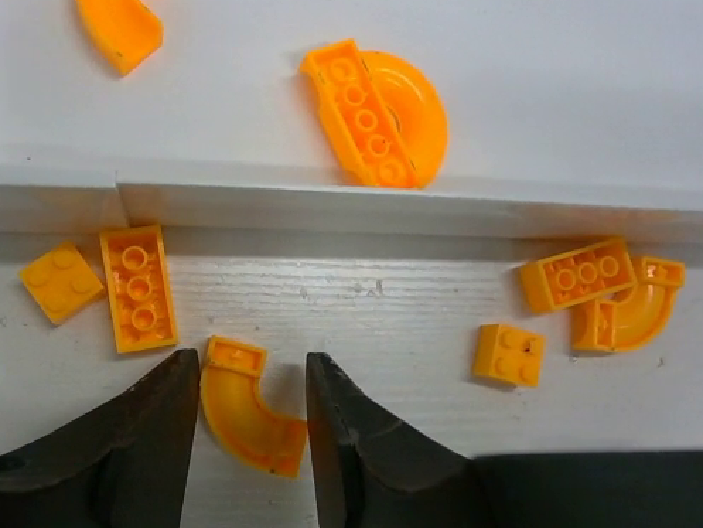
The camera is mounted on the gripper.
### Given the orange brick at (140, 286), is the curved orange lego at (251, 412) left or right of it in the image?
right

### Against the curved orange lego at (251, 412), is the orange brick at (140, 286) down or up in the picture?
up

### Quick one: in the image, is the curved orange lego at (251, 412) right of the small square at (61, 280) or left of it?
right

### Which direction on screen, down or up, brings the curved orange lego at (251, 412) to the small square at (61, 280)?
up

